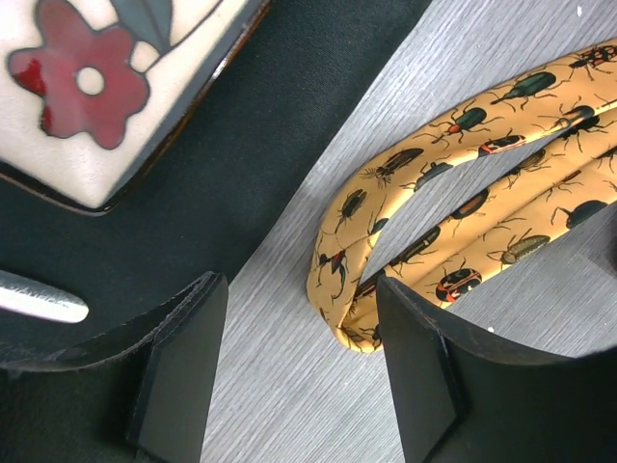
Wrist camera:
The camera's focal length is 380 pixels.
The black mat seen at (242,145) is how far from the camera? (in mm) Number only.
144
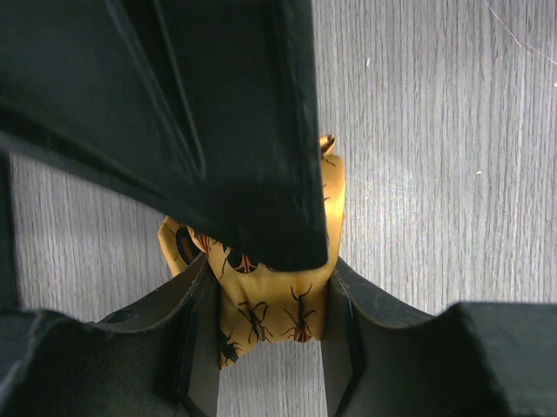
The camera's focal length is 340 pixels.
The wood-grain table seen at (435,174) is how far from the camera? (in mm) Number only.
158
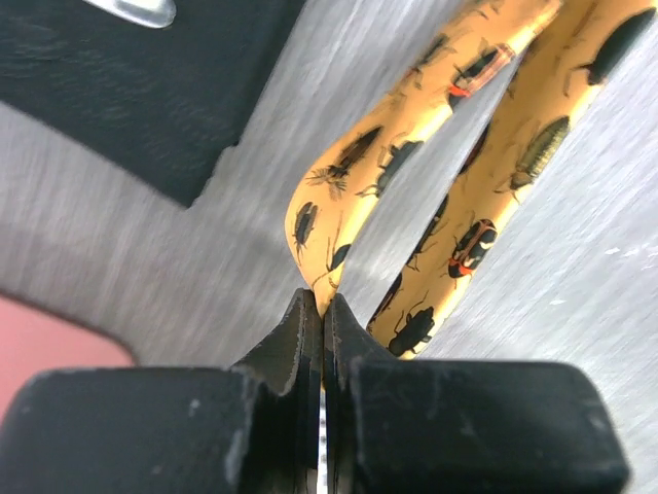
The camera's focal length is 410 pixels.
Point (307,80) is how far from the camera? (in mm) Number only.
165
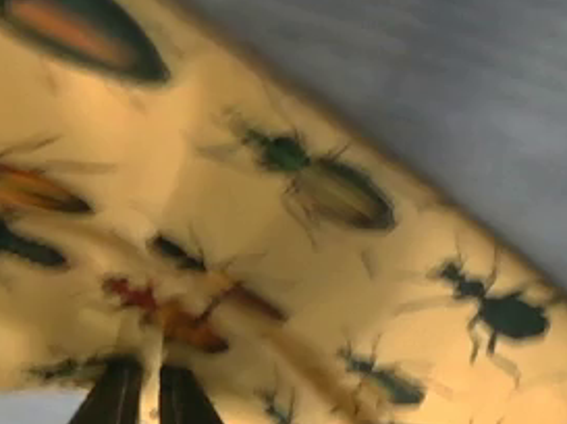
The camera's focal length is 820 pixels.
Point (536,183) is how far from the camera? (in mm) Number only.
115
